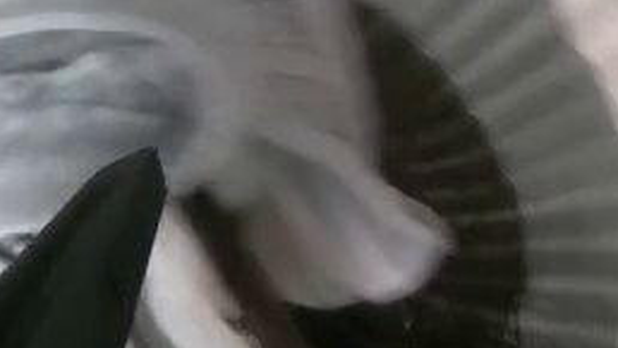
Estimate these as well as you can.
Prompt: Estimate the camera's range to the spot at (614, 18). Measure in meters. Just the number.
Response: 0.434

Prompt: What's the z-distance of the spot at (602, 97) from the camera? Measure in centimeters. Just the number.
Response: 48.2

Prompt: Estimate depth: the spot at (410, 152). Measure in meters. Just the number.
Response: 0.676

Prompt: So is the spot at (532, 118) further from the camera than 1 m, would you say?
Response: no

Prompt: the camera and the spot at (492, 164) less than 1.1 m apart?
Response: yes

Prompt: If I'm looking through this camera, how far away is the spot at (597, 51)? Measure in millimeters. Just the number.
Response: 462

